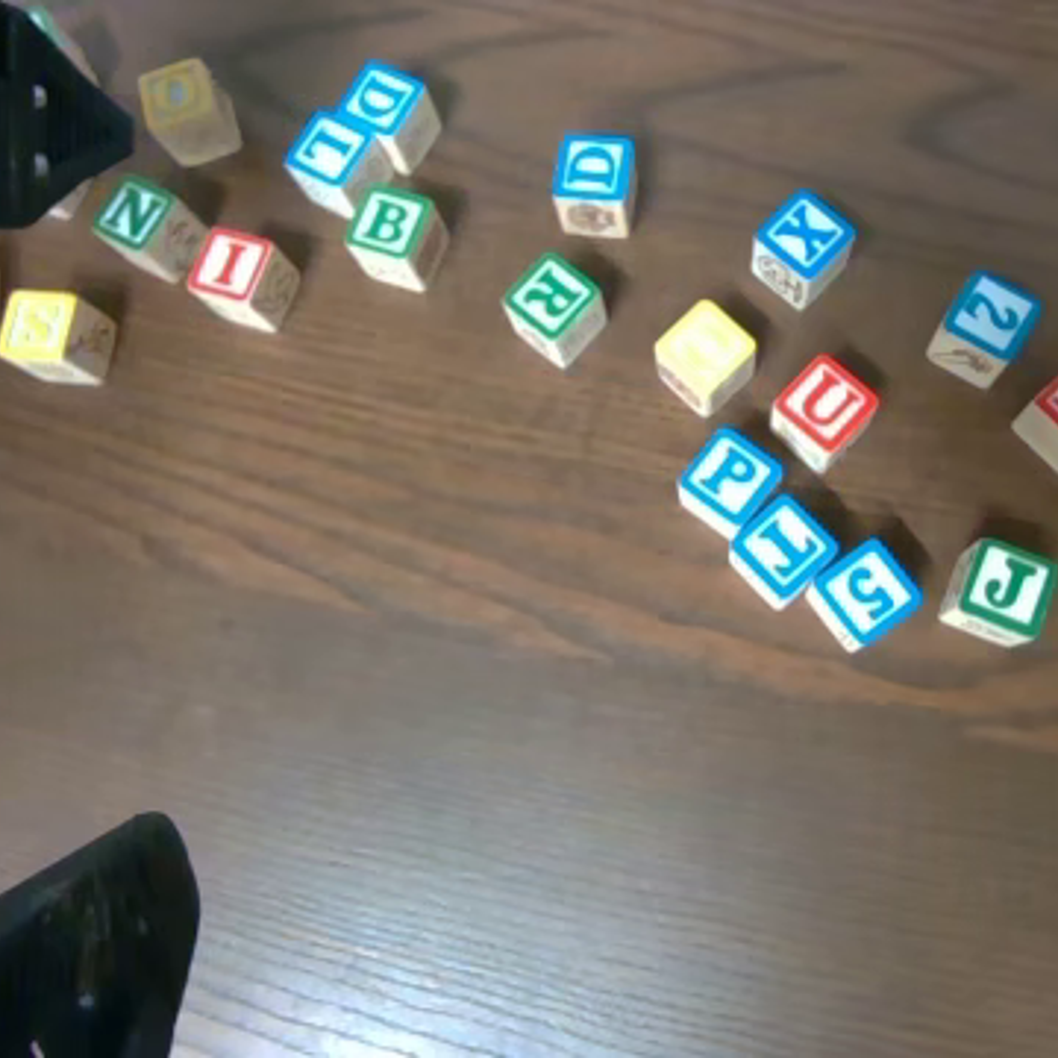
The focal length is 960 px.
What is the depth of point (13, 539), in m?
0.411
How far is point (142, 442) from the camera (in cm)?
41.7
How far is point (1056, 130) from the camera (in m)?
0.420
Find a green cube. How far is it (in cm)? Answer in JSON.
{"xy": [1000, 589], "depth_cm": 34.8}
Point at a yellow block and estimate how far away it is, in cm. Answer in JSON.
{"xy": [177, 86], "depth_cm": 42.0}
